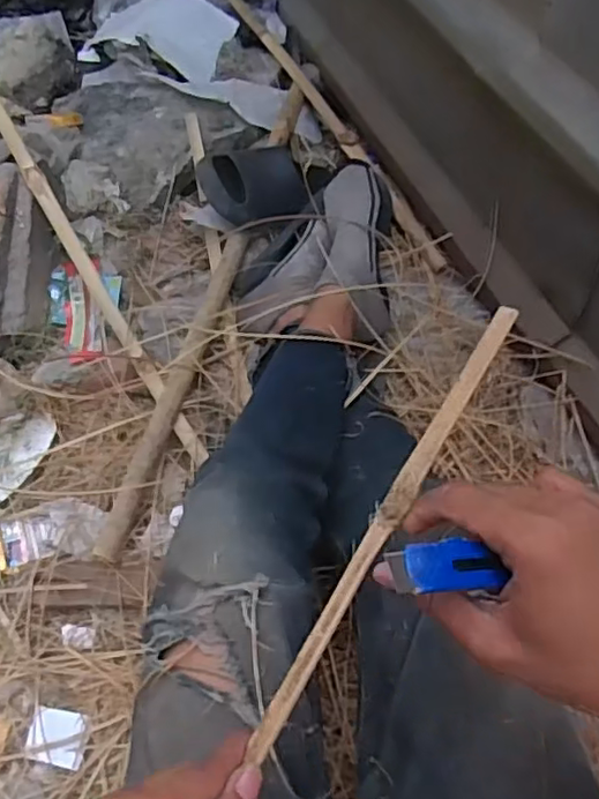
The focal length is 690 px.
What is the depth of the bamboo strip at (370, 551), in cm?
38.4
